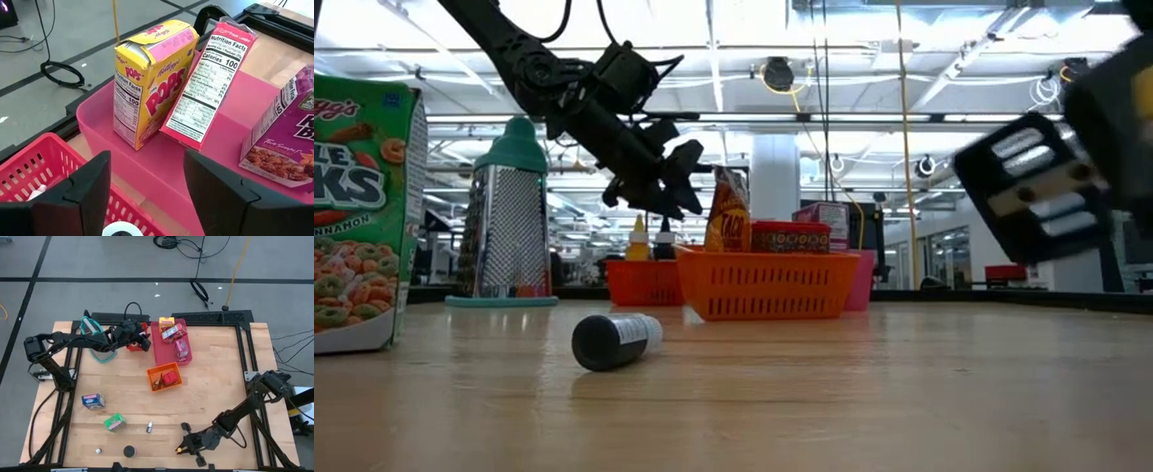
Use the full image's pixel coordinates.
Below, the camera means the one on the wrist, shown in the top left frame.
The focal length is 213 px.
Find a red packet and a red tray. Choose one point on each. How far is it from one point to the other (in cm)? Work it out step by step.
Red packet: pixel (203, 86), depth ≈ 19.4 cm
Red tray: pixel (21, 180), depth ≈ 18.9 cm
Difference in the image plane ≈ 18.6 cm
Depth difference = 19.4 − 18.9 = 0.5 cm
Straight-line distance = √(difference in the image plane² + depth difference²) = √(18.6² + 0.5²) = 18.6 cm
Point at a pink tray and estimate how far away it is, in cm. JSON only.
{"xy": [112, 134], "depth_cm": 26.6}
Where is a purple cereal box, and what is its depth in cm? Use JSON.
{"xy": [295, 128], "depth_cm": 18.4}
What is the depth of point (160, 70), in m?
0.18
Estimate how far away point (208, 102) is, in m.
0.19
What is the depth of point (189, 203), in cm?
15.8
